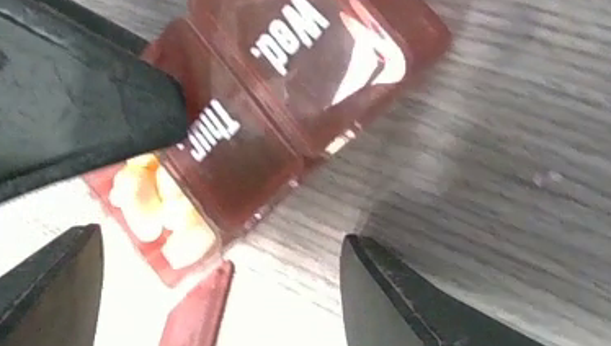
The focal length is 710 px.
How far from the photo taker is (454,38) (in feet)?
0.419

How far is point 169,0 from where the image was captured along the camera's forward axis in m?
0.160

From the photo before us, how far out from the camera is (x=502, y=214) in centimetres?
13.5

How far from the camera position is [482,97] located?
0.422 feet

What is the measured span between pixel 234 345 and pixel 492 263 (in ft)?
0.260

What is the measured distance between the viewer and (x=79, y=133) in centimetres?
12.3

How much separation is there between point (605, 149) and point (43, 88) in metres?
0.095

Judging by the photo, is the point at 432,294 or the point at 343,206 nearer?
the point at 432,294

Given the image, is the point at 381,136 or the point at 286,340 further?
the point at 286,340

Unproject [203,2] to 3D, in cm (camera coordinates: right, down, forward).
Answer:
(-1.9, -3.1, 12.6)

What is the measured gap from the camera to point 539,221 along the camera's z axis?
131 mm

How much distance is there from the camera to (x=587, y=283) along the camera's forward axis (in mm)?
130

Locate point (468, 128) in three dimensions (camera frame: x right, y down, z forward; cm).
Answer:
(2.9, -0.8, 13.2)

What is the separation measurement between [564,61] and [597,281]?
4.0 centimetres

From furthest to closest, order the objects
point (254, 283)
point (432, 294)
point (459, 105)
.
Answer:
point (254, 283)
point (459, 105)
point (432, 294)

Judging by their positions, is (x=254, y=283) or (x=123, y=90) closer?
(x=123, y=90)

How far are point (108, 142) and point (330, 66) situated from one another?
0.043 meters

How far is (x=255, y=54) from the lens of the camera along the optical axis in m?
0.123

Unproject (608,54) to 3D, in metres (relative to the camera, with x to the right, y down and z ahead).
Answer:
(0.047, -0.019, 0.116)

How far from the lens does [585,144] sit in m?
0.122

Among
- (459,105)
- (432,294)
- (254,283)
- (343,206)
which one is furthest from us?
(254,283)

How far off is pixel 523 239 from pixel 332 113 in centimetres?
4.4
